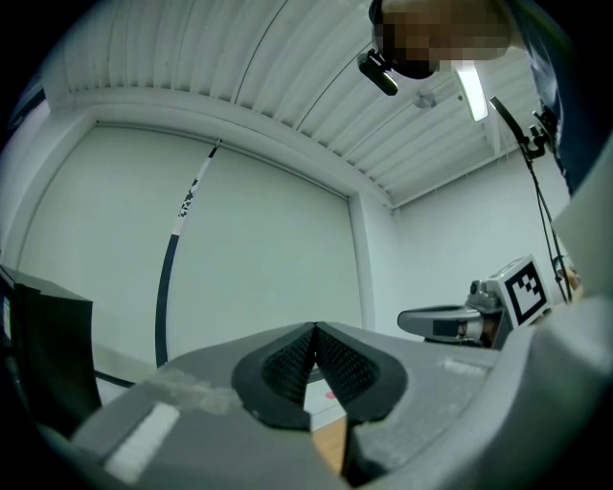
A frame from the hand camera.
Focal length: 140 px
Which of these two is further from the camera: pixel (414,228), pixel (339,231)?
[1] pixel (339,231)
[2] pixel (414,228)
2
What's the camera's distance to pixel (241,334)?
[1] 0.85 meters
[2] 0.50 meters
1
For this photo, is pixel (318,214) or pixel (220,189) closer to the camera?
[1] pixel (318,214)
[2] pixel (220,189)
2
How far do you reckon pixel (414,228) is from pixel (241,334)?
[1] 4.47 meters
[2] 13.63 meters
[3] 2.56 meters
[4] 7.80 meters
3
